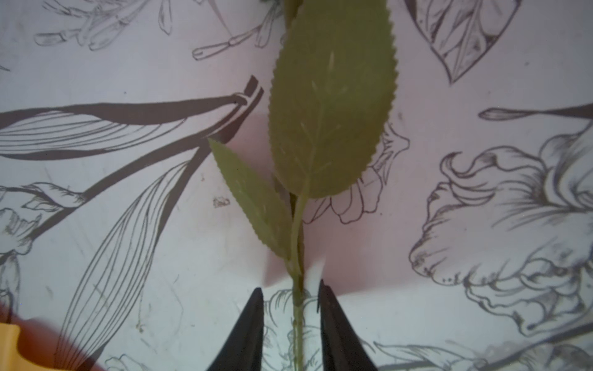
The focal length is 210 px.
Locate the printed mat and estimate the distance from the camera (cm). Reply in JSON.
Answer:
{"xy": [481, 224], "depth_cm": 8.7}

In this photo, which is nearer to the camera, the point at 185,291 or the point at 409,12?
the point at 409,12

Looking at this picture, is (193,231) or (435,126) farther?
(193,231)

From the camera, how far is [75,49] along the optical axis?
0.339ft

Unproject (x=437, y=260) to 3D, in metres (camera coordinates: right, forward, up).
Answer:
(0.064, 0.091, -0.033)

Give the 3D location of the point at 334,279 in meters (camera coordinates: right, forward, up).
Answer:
(0.020, 0.098, -0.043)

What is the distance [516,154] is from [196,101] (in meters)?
0.137

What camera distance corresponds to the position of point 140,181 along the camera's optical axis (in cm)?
10.7

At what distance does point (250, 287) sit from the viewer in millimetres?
105

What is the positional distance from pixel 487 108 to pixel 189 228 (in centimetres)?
14.0

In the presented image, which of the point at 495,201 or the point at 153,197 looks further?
the point at 153,197

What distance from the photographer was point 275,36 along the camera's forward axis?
0.090 meters

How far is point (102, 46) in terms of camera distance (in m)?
0.101

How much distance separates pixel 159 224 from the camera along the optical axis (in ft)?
0.354

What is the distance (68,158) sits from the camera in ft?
0.364

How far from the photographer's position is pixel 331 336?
70 millimetres

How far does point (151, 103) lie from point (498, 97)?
150 mm

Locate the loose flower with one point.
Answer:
(330, 112)

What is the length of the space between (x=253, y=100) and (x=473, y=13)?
0.092 meters
